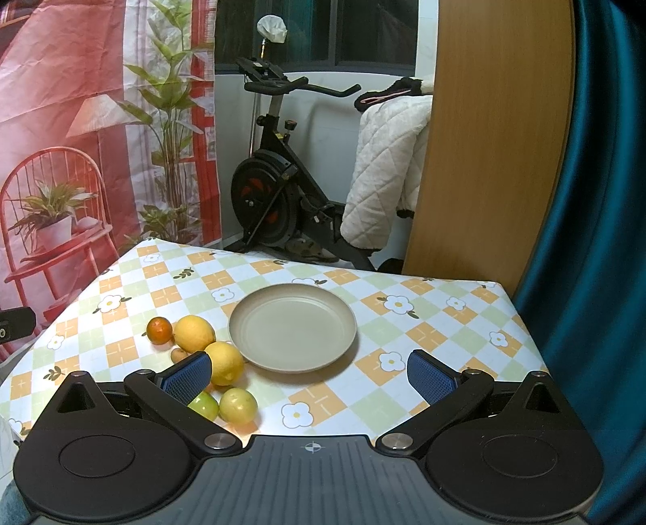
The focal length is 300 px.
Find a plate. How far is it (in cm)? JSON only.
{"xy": [292, 327], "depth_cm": 47.8}
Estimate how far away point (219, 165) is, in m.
1.519
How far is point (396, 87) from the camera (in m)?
0.860
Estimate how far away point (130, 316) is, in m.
0.478
